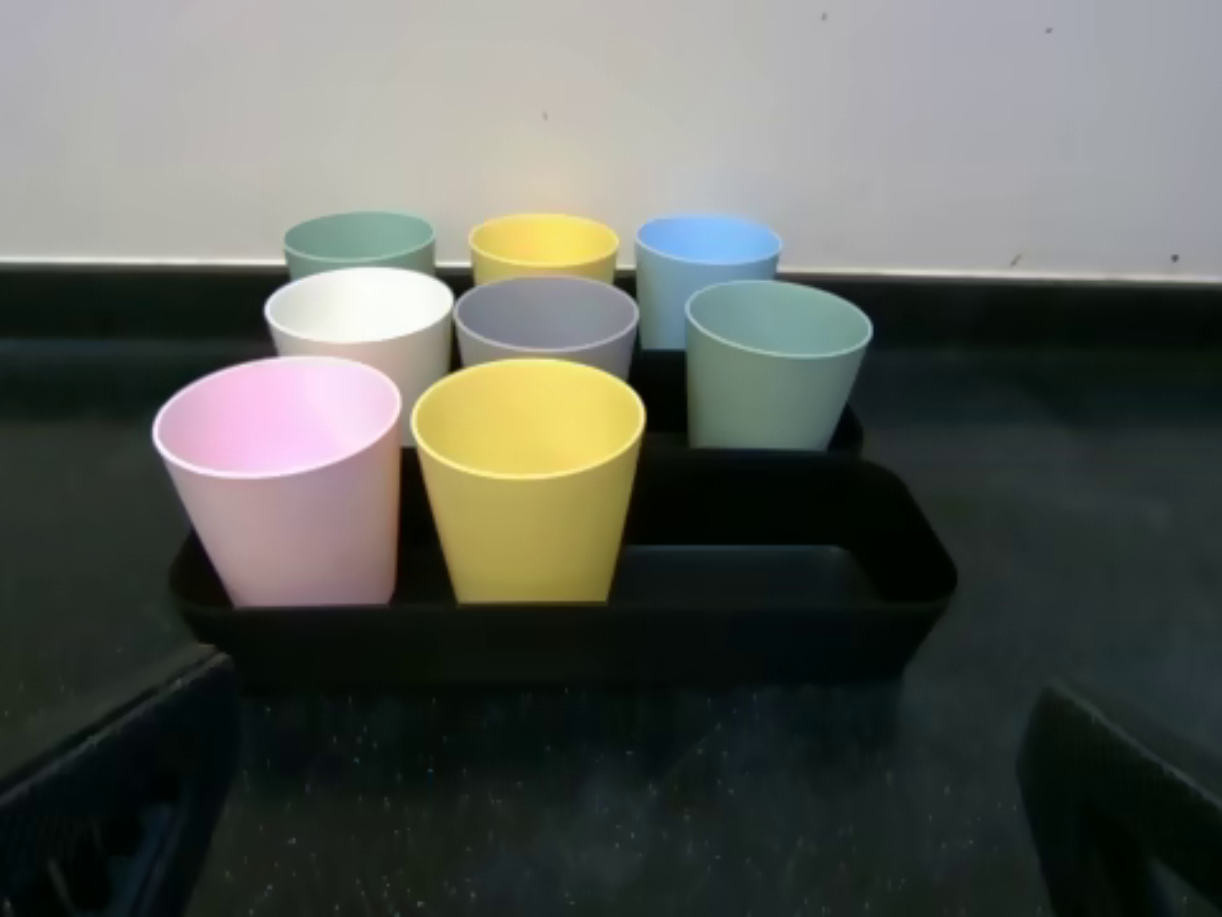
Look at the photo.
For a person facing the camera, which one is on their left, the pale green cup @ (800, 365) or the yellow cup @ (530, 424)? The pale green cup
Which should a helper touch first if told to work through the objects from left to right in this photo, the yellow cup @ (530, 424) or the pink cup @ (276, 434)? The pink cup
